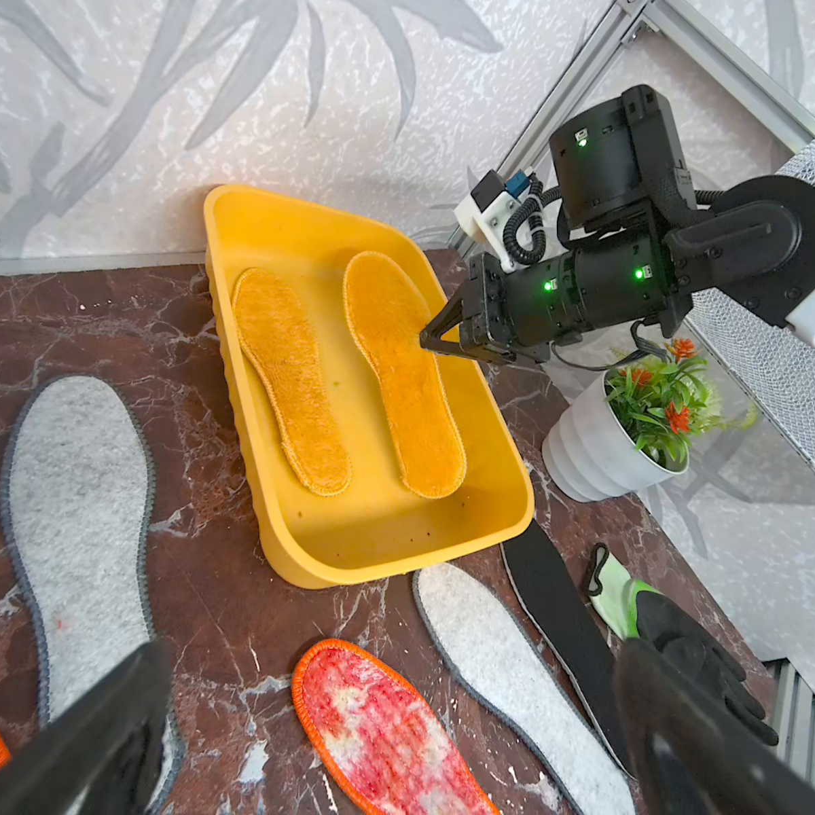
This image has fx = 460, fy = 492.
Input: How long is a straight line from the fingertips to the fuzzy yellow-orange foot-shaped insole @ (387,312)?
Output: around 0.394 m
